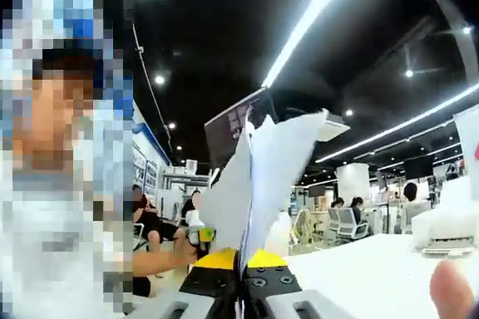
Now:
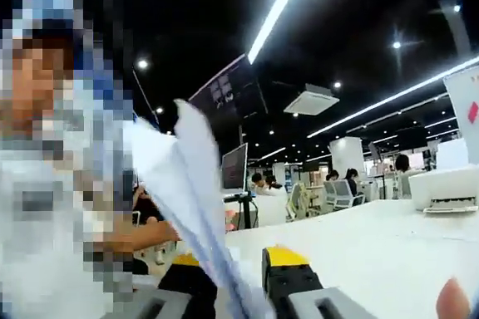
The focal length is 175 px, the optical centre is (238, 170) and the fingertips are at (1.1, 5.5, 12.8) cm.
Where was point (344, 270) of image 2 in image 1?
[345, 297]
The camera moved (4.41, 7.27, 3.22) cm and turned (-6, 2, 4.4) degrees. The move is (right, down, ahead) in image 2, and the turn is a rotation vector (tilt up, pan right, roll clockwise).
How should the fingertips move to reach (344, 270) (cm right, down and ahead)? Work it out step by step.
Same point in image 1: (345, 297)
Lens distortion: too large to triangulate
Estimated depth ≈ 24.6 cm
Right of the camera ≈ 20.0 cm
Down from the camera ≈ 18.8 cm
From the fingertips = (right, down, depth) - fingertips = (20.0, 18.8, 24.6) - (1.1, 5.5, 12.8) = (18.9, 13.3, 11.8) cm
If I closed now, would that point be between the fingertips? no
